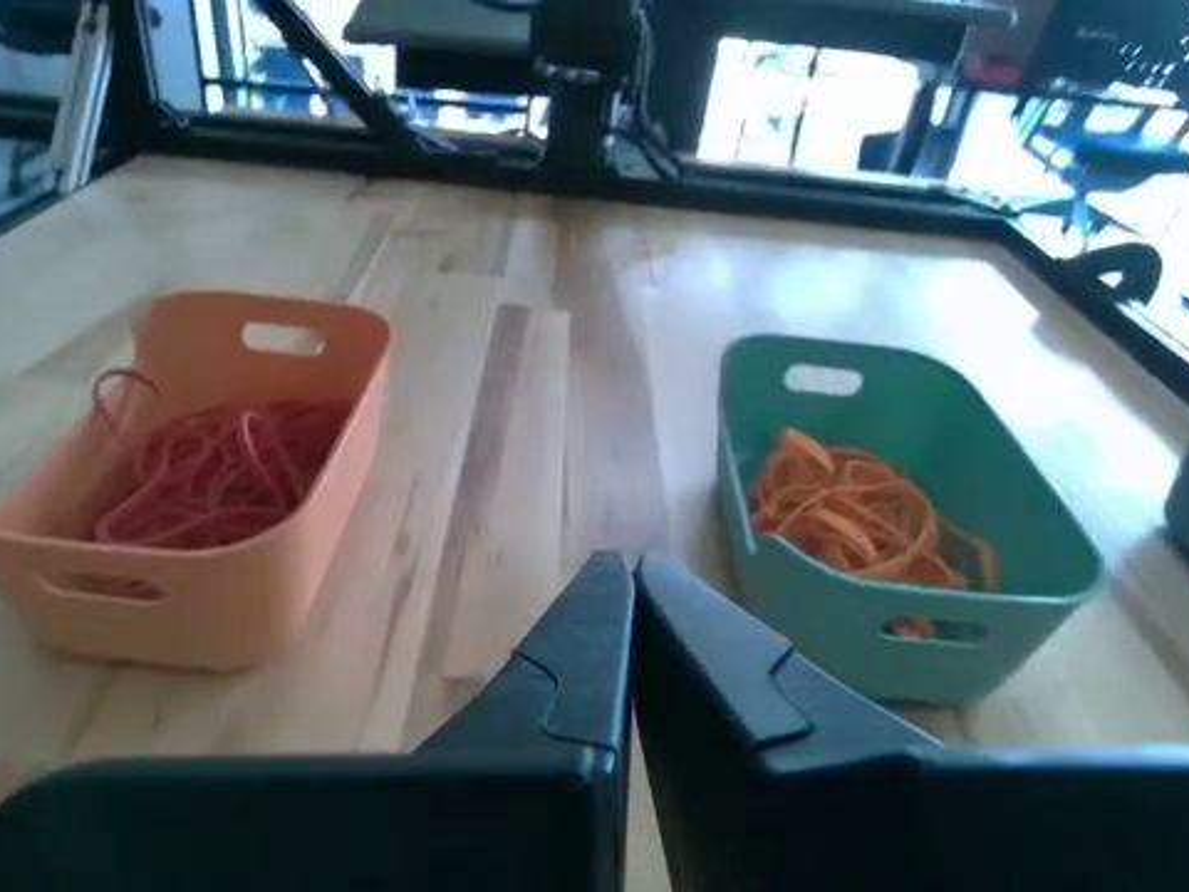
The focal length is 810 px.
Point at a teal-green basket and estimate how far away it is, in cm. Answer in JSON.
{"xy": [940, 457], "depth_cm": 33.9}
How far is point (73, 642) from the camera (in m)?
0.237
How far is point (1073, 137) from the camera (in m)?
3.010
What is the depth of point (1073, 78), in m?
1.989
